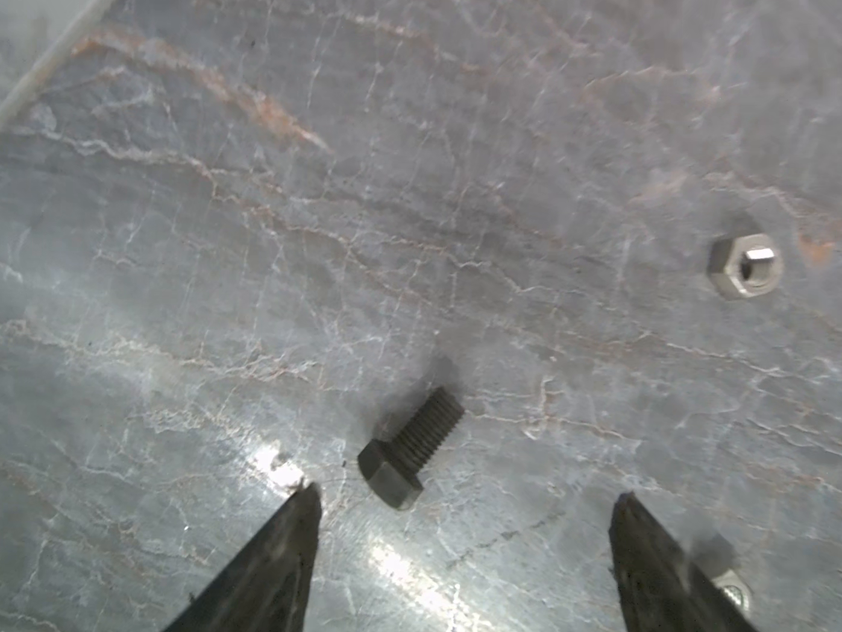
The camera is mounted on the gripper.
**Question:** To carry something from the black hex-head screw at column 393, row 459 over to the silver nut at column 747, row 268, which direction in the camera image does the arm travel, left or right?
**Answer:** Right.

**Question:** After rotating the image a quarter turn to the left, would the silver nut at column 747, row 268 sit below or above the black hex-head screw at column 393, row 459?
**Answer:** Above.

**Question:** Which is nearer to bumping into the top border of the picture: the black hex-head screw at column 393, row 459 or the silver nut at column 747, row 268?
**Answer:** The silver nut.

